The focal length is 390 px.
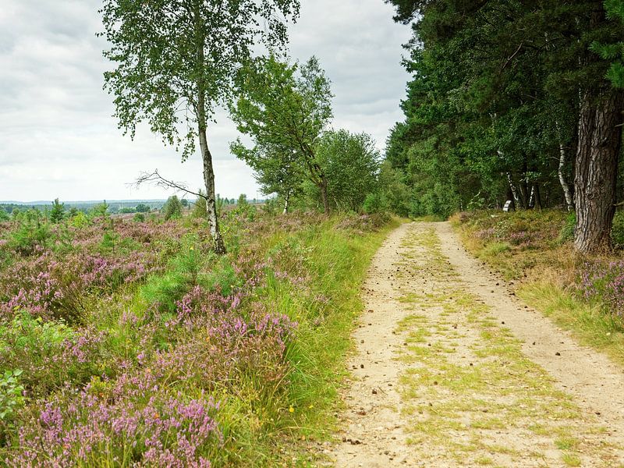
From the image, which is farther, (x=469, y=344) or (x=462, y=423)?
(x=469, y=344)

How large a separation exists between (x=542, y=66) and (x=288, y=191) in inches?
912

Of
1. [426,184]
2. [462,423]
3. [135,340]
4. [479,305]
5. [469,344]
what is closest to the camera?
[462,423]

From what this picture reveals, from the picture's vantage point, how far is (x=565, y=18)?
9.14 metres

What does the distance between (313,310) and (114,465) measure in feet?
14.6

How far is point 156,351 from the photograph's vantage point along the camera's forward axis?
4711 millimetres

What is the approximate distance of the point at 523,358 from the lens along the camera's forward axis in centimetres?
566

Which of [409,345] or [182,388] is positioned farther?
[409,345]

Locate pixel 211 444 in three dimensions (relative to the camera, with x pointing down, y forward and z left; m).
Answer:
(1.68, 3.14, 0.80)

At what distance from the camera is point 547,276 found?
8.85m

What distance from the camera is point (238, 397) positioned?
12.8 ft

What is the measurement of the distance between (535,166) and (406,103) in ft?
70.5

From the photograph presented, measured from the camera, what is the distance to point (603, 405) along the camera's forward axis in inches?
170

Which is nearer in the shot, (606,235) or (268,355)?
(268,355)

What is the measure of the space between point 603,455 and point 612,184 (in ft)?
28.0

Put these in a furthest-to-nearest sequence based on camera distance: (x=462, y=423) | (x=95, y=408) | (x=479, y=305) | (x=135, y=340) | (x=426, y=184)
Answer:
(x=426, y=184), (x=479, y=305), (x=135, y=340), (x=462, y=423), (x=95, y=408)

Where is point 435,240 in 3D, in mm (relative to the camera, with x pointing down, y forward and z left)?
(318, 18781, -5930)

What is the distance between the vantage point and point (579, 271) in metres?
7.98

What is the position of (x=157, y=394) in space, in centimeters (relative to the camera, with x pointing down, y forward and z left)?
(146, 357, 141)

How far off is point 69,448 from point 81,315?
4.77 m

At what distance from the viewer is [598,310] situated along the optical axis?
6.52m

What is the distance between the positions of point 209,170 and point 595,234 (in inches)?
398

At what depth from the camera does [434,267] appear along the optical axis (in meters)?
12.5
